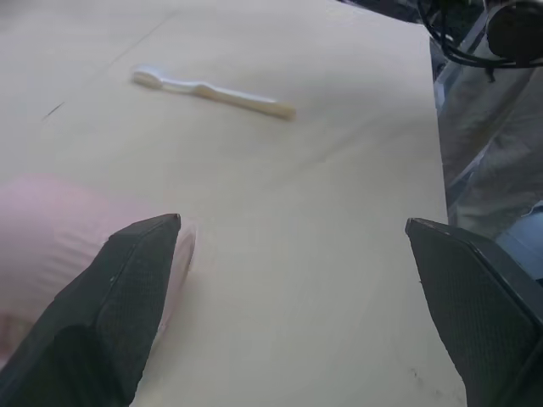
> Estimate depth: the spot at column 144, row 290. Give it in cm.
about 7.4 cm
> Estimate depth: the spot at column 400, row 143. Give it in cm.
about 36.0 cm
> Estimate depth: the spot at column 176, row 21. Give it in cm.
about 45.8 cm
